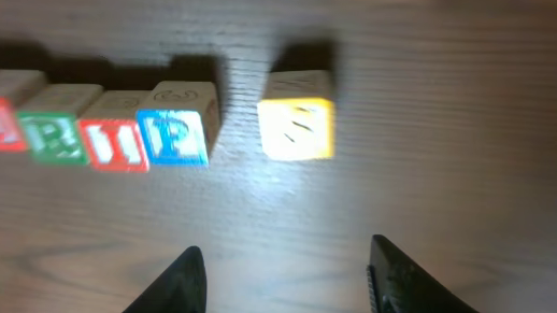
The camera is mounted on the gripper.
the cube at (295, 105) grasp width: 3.2cm
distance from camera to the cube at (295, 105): 14.7cm
